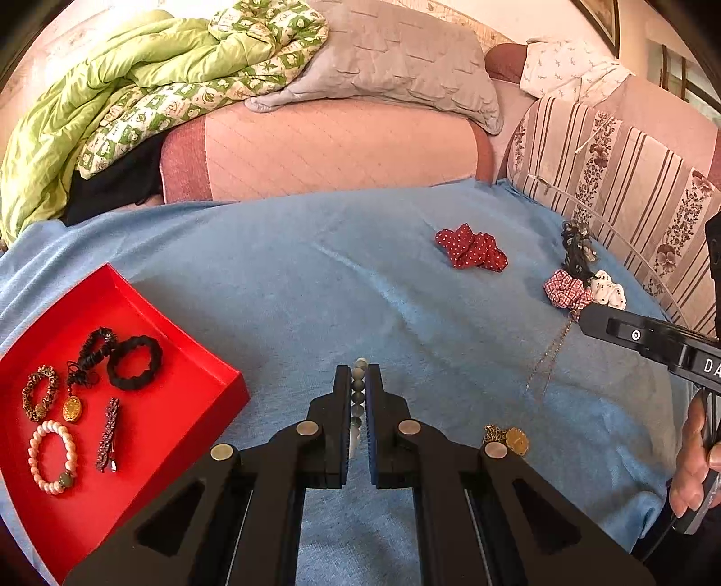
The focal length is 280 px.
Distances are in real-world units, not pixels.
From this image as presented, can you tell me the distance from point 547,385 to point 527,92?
0.797 meters

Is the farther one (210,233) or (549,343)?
(210,233)

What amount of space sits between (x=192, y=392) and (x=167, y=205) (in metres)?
0.359

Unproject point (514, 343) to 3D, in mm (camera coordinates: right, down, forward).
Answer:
(161, 44, 251)

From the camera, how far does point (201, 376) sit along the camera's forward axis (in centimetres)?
18.3

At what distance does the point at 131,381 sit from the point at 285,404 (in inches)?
5.06

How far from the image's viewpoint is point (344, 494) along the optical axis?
140 mm

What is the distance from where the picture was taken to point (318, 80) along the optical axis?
0.382 m

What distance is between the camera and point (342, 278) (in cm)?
29.4

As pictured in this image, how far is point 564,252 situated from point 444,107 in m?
0.438

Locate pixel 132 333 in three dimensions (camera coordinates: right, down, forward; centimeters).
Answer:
(-21.3, 3.1, 19.6)

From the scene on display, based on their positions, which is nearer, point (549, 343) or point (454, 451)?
point (454, 451)

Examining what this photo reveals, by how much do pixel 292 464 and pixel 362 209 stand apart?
0.415 metres

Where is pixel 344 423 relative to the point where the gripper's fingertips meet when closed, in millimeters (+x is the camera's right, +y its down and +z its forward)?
(-4, 5, -47)

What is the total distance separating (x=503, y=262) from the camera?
33.2 centimetres

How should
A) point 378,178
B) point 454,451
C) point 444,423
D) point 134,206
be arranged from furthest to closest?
point 378,178
point 134,206
point 444,423
point 454,451

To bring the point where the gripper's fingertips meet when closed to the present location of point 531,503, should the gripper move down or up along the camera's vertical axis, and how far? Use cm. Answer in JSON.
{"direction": "down", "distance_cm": 1.7}

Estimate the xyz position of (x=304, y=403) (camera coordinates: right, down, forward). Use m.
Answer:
(-0.039, 0.073, 0.186)

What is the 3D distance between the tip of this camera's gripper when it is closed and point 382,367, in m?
0.090

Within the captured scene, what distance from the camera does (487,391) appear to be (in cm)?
20.6

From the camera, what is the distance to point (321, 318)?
0.817ft

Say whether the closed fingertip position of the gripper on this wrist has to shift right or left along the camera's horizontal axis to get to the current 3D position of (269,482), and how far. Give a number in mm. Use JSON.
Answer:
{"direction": "left", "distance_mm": 22}

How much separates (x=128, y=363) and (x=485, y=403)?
0.998 ft

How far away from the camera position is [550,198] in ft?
1.818

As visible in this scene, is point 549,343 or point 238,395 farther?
point 549,343

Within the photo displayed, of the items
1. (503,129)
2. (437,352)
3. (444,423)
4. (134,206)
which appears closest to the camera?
(444,423)

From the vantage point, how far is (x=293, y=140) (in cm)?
43.5
